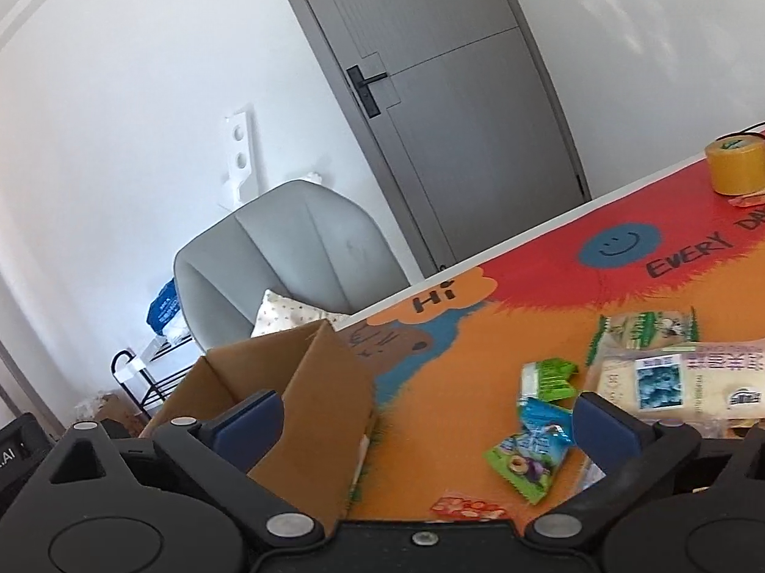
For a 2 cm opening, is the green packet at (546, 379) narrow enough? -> nope
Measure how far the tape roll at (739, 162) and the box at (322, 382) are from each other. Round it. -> Close to 47 cm.
